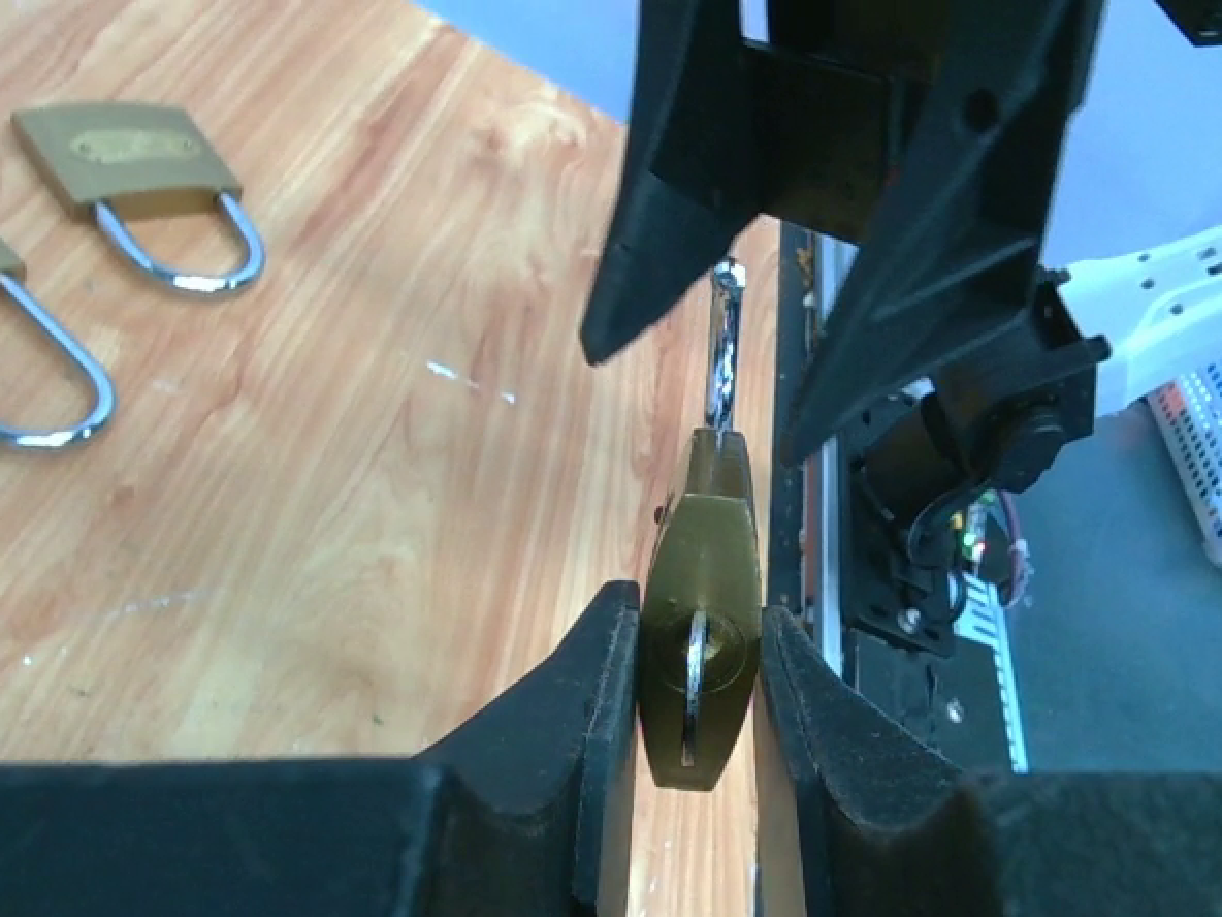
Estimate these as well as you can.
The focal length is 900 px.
Input: Please estimate the real-world length of the brass padlock at column 122, row 155, taking its longest visible dimension. Tell me briefly.
Output: 10.0 cm, roughly.
Input: How far into the scene is the brass padlock at column 122, row 155, counting from the camera? Tell me briefly.
Output: It's 36.0 cm away.
